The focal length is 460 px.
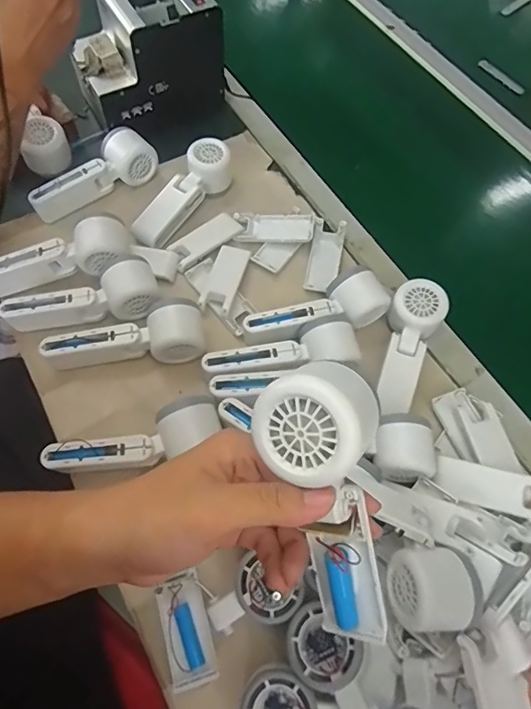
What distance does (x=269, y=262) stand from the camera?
584 millimetres

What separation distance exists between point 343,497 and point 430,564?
17.4cm

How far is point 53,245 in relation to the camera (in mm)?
511

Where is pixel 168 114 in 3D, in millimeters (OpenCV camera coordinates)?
(-141, -346, 656)

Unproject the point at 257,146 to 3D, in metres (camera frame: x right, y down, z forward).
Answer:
(-0.012, -0.304, 0.666)

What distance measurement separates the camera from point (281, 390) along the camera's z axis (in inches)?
9.05

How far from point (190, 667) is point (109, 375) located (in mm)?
287

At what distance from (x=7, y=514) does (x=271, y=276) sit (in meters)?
0.40

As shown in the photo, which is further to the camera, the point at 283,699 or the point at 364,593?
the point at 283,699

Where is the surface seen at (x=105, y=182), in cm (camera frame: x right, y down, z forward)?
(-20.9, -22.6, 59.6)

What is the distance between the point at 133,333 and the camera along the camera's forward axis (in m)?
0.48

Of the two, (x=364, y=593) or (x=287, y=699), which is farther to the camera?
(x=287, y=699)

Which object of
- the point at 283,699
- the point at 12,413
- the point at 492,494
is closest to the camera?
the point at 283,699

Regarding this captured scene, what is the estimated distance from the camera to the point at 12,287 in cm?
52.3

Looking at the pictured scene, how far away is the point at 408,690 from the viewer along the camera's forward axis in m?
0.36

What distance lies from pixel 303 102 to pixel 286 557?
874 millimetres

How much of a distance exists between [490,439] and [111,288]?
42.5 cm

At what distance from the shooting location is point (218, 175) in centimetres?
60.1

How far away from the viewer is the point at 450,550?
0.38 metres

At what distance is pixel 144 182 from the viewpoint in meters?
0.62

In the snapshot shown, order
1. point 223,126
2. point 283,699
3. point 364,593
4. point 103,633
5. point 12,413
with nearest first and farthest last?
point 364,593 < point 283,699 < point 103,633 < point 12,413 < point 223,126

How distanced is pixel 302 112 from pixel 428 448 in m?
0.68

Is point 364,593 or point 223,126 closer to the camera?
point 364,593
